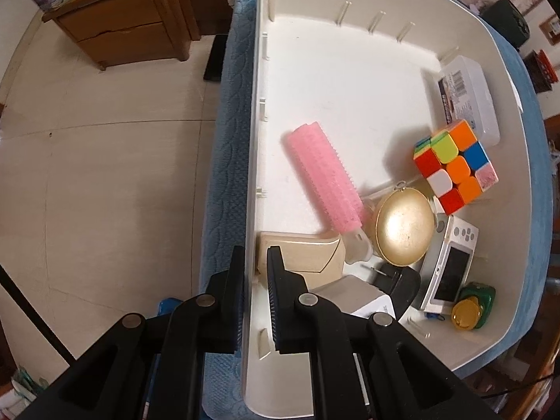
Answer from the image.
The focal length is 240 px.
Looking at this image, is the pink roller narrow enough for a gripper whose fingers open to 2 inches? Yep
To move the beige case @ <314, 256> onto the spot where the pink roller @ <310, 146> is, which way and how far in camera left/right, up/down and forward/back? Left by 0.1 inches / up by 3.0 inches / forward by 0.3 inches
